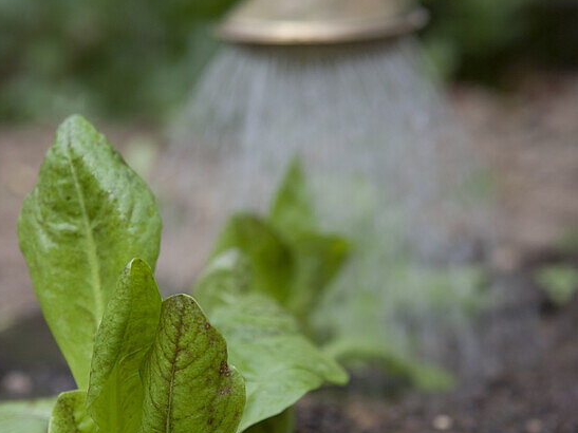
Input: Is the lettuce seedling at (x=171, y=375) less than 50 cm from the camera?
Output: yes
Input: Tell me how far it is between the green lettuce leaf at (x=84, y=236) and the lettuce seedling at (x=171, y=375). Report lengths in centimeters.
Output: roughly 5.1 cm
Input: Taking 60 cm as the threshold, is point (x=100, y=193) beyond it from the camera?
Output: no
